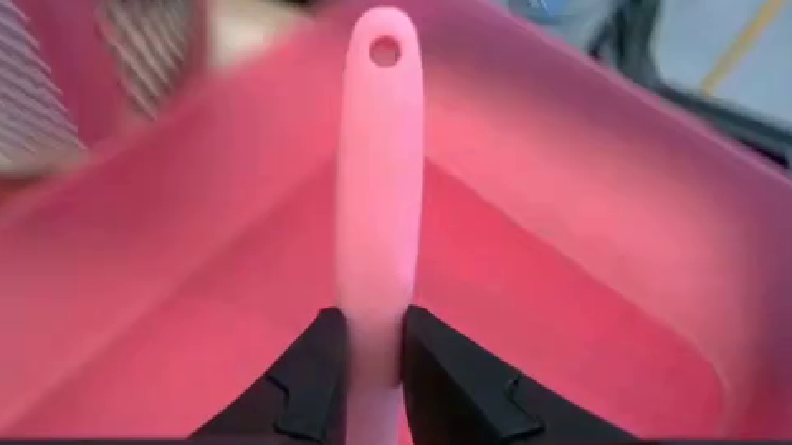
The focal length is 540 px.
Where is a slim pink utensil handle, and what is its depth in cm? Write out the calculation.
Location: (379, 144)
Endpoints: (336, 269), (414, 272)
Apparent size = √((414 − 336)² + (272 − 269)²) = 78 px
True size ≈ 1.5 cm
Distance from the camera = focal length × true size / apparent size = 540 × 1.5 / 78 = 10.4 cm
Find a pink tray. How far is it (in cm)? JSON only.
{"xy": [634, 260], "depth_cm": 20.7}
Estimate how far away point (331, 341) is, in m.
0.087
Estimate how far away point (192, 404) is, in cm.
17.0
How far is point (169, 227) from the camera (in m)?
0.183
